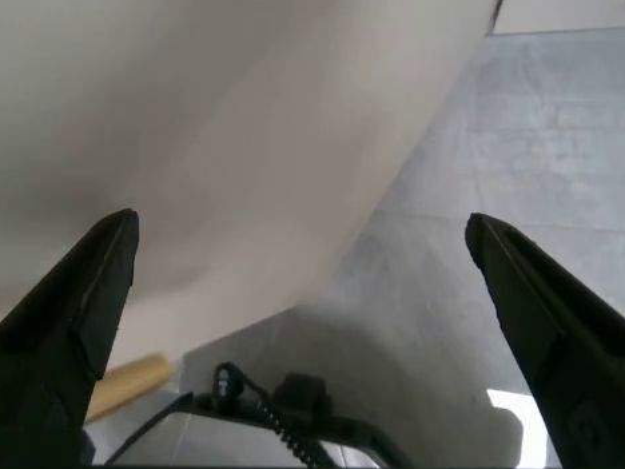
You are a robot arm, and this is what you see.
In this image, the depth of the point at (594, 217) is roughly 0.59 m.
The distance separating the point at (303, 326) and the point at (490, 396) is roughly 0.27 m.
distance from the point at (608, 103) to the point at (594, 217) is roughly 0.15 m
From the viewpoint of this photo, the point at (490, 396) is 0.61 m away.
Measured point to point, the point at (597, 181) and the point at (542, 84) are 0.15 m apart.
